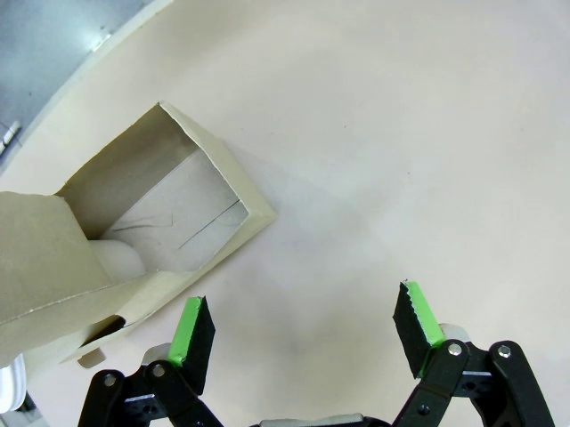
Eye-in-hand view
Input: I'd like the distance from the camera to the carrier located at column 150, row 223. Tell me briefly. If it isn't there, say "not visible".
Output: I'd estimate 25.7 cm.
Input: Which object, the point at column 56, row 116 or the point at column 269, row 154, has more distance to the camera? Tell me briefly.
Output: The point at column 56, row 116 is deeper.
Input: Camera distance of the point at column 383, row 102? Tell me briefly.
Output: 23.5 cm or so.
